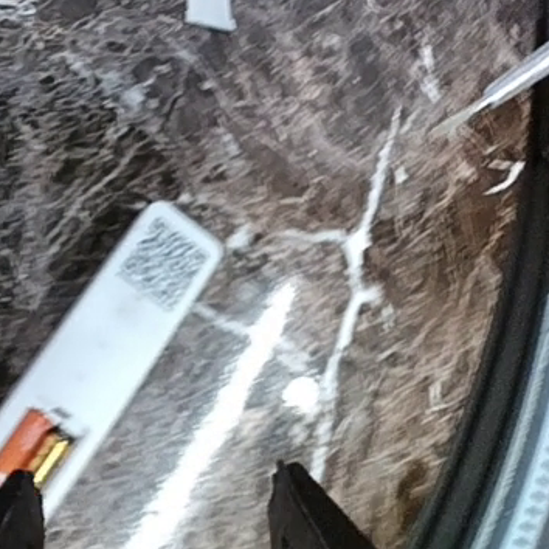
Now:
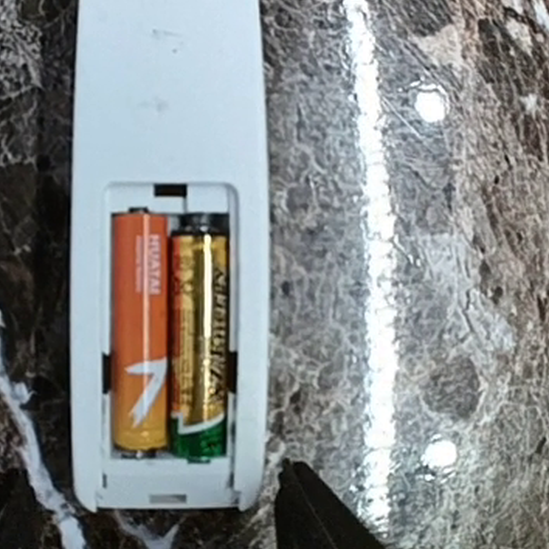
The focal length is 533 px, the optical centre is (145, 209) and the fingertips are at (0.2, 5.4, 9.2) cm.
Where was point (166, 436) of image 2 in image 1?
out of view
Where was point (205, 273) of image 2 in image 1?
[52, 455]
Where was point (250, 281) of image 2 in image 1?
[69, 470]
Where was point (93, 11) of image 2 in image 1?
[80, 315]
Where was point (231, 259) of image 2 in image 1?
[69, 457]
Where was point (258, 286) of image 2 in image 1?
[70, 474]
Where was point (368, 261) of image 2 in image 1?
[130, 494]
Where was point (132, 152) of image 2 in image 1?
[55, 389]
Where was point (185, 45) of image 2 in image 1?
[112, 356]
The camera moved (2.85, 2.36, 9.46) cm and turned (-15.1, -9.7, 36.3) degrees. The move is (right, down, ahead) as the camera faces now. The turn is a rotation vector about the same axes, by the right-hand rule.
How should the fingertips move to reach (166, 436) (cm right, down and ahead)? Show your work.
Same point in image 1: out of view, so can't triangulate
Depth ~ 9.0 cm
Right of the camera ~ 0.4 cm
Down from the camera ~ 4.1 cm
From the fingertips = (right, down, depth) - fingertips = (0.4, 4.1, 9.0) - (0.2, 5.4, 9.2) = (0.2, -1.3, -0.2) cm
Is that point where the fingertips would close? maybe
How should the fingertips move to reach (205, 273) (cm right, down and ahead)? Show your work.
Same point in image 1: (52, 455)
Lens distortion: too large to triangulate
Depth ~ 9.2 cm
Right of the camera = (x - centre x) * depth / focal length = (205 - 145) * 9.2 / 533 = 1.0 cm
Down from the camera = (y - centre y) * depth / focal length = (273 - 209) * 9.2 / 533 = 1.1 cm
From the fingertips = (right, down, depth) - fingertips = (1.0, 1.1, 9.2) - (0.2, 5.4, 9.2) = (0.8, -4.3, 0.0) cm
Is that point where the fingertips would close? no
